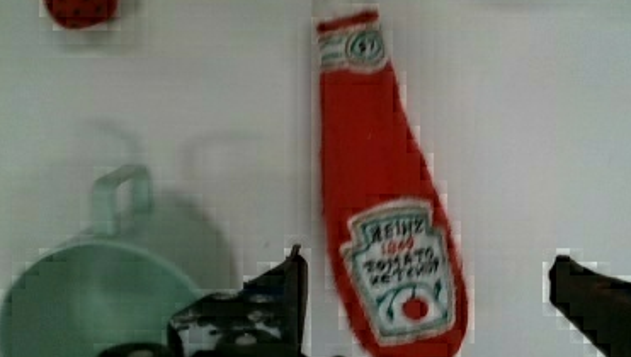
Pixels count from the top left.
In this photo, of the point at (264,305) and the point at (21,12), the more distant one is the point at (21,12).
The distance from the camera to the point at (147,31) is 33.0 cm.
The point at (130,164) appears at a camera distance of 32.1 cm.
The Euclidean distance from the point at (545,330) to the point at (147,31) measures 29.4 cm.
The point at (545,330) sits 29.1 cm from the camera.
The depth of the point at (238,43) is 32.6 cm.
The camera sees the point at (135,294) at a depth of 31.8 cm.
